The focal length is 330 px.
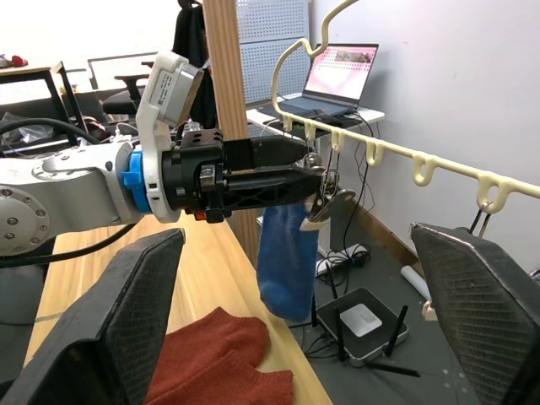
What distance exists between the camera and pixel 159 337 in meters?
0.082

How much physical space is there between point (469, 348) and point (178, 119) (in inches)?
7.69

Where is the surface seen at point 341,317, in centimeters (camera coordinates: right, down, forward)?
(23.9, 39.9, 111.2)

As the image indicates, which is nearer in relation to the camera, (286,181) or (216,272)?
(286,181)

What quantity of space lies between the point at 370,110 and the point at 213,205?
3.772 feet

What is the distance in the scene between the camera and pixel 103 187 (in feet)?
0.745

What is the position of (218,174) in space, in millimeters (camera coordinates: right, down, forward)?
(-35, -17, 219)

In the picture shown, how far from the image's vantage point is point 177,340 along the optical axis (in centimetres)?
37.5

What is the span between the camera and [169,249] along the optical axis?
93 millimetres

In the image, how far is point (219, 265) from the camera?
1.620 feet

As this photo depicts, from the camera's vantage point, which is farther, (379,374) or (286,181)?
(379,374)

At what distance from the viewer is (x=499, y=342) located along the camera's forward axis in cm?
6.8

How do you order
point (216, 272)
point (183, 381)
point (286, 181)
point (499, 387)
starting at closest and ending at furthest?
point (499, 387), point (286, 181), point (183, 381), point (216, 272)

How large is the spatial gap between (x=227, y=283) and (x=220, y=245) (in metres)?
0.092

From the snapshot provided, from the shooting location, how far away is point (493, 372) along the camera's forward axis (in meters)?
0.070

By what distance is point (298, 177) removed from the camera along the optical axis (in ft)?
0.709

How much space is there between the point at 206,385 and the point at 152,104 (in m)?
0.265

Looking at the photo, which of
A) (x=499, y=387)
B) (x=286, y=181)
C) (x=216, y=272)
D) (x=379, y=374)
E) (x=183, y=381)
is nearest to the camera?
(x=499, y=387)

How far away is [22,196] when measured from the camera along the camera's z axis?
0.210m

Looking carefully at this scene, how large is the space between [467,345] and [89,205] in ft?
0.751

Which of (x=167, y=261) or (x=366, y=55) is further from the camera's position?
(x=366, y=55)

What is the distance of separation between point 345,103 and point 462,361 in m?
1.269

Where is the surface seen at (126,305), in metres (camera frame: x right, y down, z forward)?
(-0.029, 0.021, 0.065)
